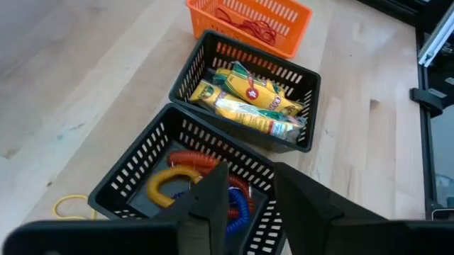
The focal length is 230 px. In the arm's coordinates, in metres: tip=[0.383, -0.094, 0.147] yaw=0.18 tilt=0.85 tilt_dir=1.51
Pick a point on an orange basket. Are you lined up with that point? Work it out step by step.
Orange basket: at (284, 13)
Going straight down, the gripper lands at: (200, 211)
Offset right in the picture ≈ 0.105 m
Offset up in the picture ≈ 0.284 m
Picture right, in the arm's axes = (cos(yaw), sin(yaw)) = (cos(0.18), sin(0.18)) = (0.984, 0.179)
Picture up, in the arm's axes = (-sin(yaw), cos(yaw)) = (-0.179, 0.984)
Move = offset right × picture right + offset up × picture up = 0.105 × (0.984, 0.179) + 0.284 × (-0.179, 0.984) = (0.052, 0.298) m
Target = tip + move = (0.383, -0.094) + (0.052, 0.298) = (0.435, 0.204) m
Distance to move = √(0.052² + 0.298²) = 0.303 m
Lined up (within 0.02 m)? 0.303 ≥ 0.02, so no
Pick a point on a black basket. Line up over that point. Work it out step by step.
Black basket: at (218, 49)
Going straight down, the gripper lands at: (200, 211)
Offset right in the picture ≈ 0.004 m
Offset up in the picture ≈ 0.190 m
Picture right, in the arm's axes = (cos(yaw), sin(yaw)) = (cos(0.18), sin(0.18)) = (0.984, 0.179)
Picture up, in the arm's axes = (-sin(yaw), cos(yaw)) = (-0.179, 0.984)
Move = offset right × picture right + offset up × picture up = 0.004 × (0.984, 0.179) + 0.190 × (-0.179, 0.984) = (-0.030, 0.188) m
Target = tip + move = (0.383, -0.094) + (-0.030, 0.188) = (0.353, 0.094) m
Distance to move = √((-0.030)² + 0.188²) = 0.190 m
Lined up before the move (within 0.02 m)? 0.190 ≥ 0.02, so no
